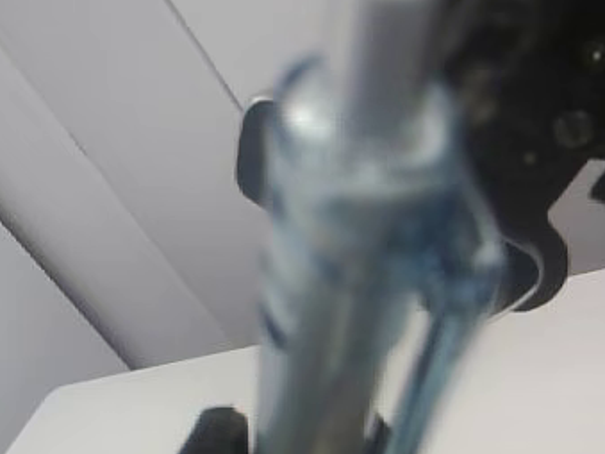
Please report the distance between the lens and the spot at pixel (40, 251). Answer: Estimated at 148.9cm.
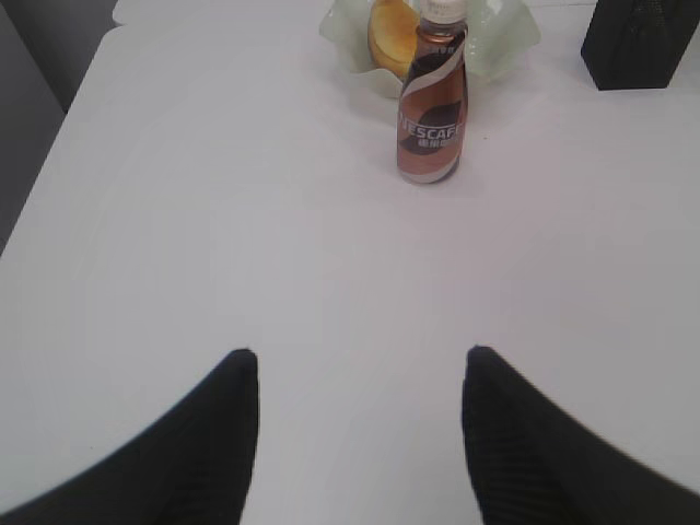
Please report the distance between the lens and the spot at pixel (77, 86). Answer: Estimated at 154.8cm.
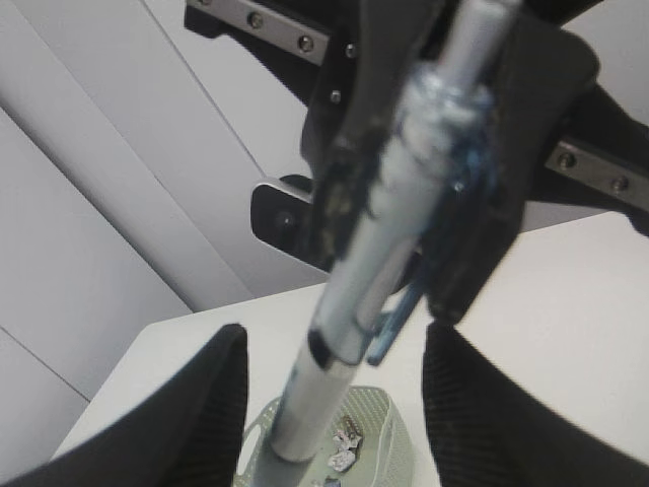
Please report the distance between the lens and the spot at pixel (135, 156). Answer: Estimated at 124.7cm.
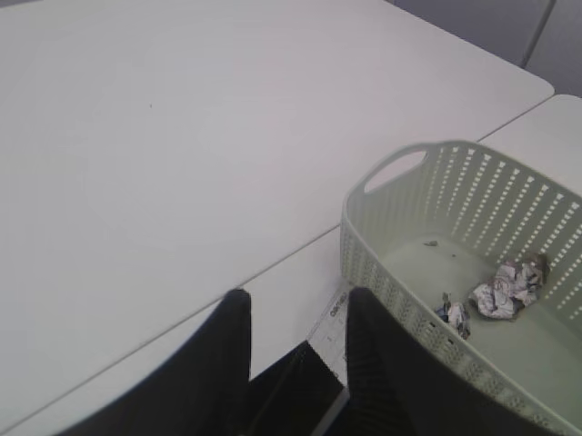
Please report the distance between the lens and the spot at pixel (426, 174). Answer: Estimated at 35.3cm.
